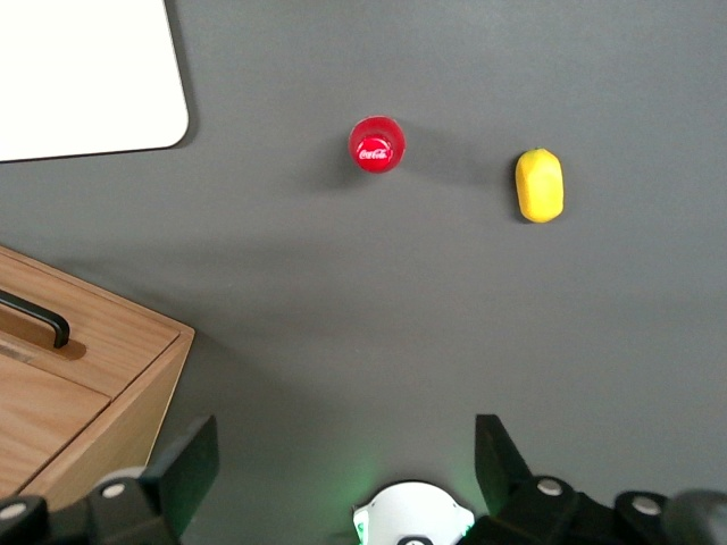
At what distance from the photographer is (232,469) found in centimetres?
67.6

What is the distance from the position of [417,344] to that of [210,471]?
1.533ft

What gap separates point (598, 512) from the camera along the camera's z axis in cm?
9.4

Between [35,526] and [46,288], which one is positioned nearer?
[35,526]

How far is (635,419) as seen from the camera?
2.022 feet

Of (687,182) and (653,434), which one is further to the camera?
(653,434)

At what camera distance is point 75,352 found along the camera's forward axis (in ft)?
1.513

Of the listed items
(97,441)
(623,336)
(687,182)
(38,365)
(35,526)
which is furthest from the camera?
(623,336)

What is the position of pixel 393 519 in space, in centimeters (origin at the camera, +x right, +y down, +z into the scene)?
(3.6, 35.8, 63.1)

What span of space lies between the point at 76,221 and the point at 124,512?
0.569 meters

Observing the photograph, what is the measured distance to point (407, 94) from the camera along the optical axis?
47.7 centimetres

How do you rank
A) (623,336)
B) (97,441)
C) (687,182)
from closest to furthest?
(97,441) < (687,182) < (623,336)

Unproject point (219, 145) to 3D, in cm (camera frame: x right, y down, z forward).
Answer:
(-17.2, -14.7, 50.5)

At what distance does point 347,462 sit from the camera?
0.661 meters

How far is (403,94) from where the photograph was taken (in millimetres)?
478

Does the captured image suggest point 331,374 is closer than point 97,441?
No

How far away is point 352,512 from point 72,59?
0.723 m

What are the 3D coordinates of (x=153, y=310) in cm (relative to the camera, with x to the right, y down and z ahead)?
(-28.9, 5.0, 58.5)

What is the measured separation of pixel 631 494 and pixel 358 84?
1.522 feet

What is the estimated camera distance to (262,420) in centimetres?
64.0

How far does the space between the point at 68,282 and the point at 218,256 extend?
198 mm

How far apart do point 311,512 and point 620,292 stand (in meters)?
0.567

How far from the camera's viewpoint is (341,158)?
50.5 cm
